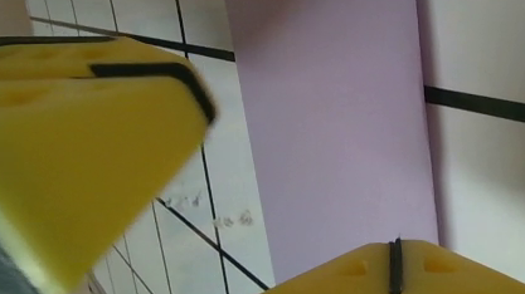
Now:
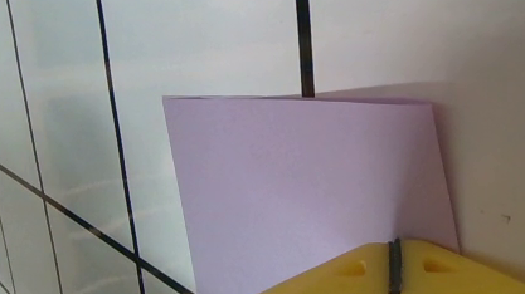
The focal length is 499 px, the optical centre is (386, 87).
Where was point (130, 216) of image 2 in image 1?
[178, 8]
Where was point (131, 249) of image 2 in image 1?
[180, 40]
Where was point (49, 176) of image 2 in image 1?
[120, 11]
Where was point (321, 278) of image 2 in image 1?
on the gripper
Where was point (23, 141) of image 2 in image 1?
out of view
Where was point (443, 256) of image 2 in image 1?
on the gripper
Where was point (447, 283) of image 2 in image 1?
on the gripper
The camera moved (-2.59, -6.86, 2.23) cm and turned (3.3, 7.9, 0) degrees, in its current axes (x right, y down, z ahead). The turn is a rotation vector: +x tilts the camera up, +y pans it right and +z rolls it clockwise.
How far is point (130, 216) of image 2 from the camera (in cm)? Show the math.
Same point in image 1: (178, 8)
Lens distortion: small
Without the rotation = (178, 8) rotated by (-3.3, -7.9, 0) degrees = (94, 33)
Parallax in y = 33 − 216 = -183 px
Pixels from centre = 33 − 87 = -54 px
Depth = (focal length × move down − pixels from centre × move ahead) / parallax = (499 × (-6.86) − (-54) × 2.23) / (-183) = (-3423.14 − (-120.42)) / (-183) = -3302.72 / (-183) = 18.0 cm
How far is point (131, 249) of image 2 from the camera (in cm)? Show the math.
Same point in image 1: (180, 40)
Lens distortion: small
Without the rotation = (180, 40) rotated by (-3.3, -7.9, 0) degrees = (95, 67)
Parallax in y = 67 − 249 = -182 px
Pixels from centre = 67 − 87 = -20 px
Depth = (focal length × move down − pixels from centre × move ahead) / parallax = (499 × (-6.86) − (-20) × 2.23) / (-182) = (-3423.14 − (-44.6)) / (-182) = -3378.54 / (-182) = 18.6 cm
